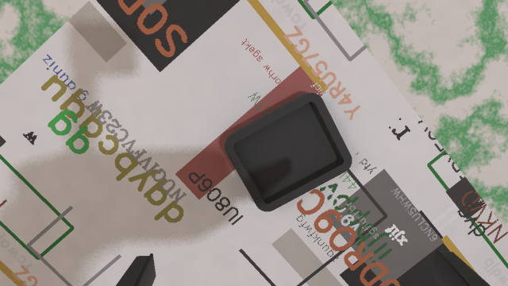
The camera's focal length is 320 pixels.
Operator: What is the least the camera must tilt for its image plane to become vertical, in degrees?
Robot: 81
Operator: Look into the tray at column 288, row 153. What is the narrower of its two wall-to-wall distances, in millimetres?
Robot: 55
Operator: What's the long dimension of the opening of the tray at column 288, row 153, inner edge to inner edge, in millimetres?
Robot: 71
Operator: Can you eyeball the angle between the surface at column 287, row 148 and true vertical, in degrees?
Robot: 90
